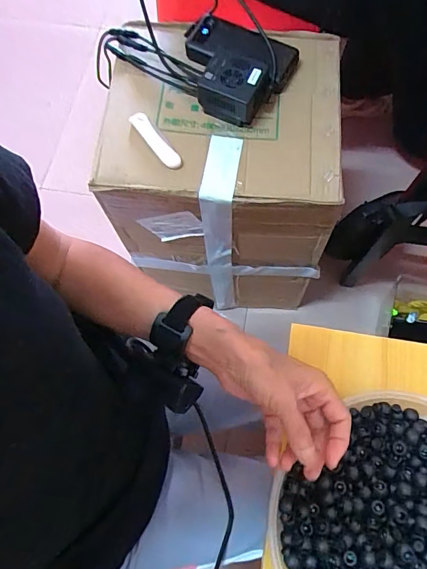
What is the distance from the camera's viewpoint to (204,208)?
0.55m

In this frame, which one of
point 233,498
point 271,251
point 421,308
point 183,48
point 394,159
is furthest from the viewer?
point 394,159

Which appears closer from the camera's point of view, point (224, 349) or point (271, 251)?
point (224, 349)

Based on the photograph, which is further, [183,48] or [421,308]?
[421,308]

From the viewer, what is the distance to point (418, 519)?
333 mm

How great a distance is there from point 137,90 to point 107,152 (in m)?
0.11

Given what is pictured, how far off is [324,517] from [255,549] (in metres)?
0.13

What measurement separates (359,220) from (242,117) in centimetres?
32.4

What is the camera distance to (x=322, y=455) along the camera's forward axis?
0.32 metres

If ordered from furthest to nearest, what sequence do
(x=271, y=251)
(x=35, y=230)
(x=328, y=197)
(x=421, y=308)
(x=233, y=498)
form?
(x=421, y=308)
(x=271, y=251)
(x=328, y=197)
(x=233, y=498)
(x=35, y=230)

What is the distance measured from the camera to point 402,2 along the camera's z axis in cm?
70.2

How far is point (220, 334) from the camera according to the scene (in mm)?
329

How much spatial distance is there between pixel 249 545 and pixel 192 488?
0.09 m

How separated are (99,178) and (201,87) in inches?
7.00

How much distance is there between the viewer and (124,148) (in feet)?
1.80

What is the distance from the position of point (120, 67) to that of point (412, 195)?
1.494ft

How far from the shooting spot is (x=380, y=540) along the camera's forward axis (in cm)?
34.0

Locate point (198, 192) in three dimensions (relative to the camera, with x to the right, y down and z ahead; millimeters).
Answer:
(-18, -118, 522)

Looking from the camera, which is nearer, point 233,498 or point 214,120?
point 233,498

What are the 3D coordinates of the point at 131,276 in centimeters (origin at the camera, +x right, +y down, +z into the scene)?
(-7.2, -0.8, 36.8)

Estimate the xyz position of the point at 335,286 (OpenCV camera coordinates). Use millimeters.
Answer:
(309, 4, 999)

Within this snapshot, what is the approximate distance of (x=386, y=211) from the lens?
61.1cm

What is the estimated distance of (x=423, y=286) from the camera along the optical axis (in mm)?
910
